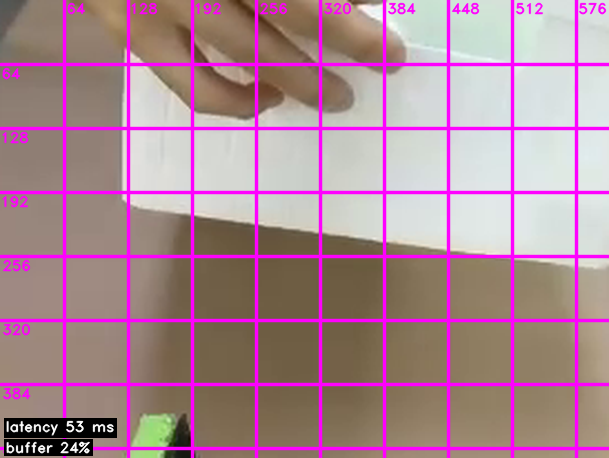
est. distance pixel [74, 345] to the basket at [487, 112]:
12 in
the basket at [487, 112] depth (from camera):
14 in
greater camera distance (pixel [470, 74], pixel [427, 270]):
Pixel [427, 270]
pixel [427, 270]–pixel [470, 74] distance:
10 in
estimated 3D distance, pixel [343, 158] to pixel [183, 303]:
9 in
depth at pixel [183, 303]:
21 in
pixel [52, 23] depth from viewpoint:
30 in
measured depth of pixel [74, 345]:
20 in
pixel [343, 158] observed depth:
14 in
